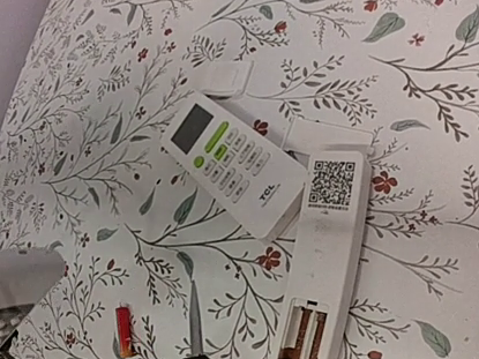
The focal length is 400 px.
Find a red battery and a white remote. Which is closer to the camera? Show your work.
Red battery: at (122, 312), depth ≈ 32.8 cm
White remote: at (244, 171), depth ≈ 26.4 cm
Comparison: 26.4 < 32.8
Closer to the camera: white remote
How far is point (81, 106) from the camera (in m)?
0.466
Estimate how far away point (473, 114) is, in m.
0.185
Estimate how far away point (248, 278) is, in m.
0.261
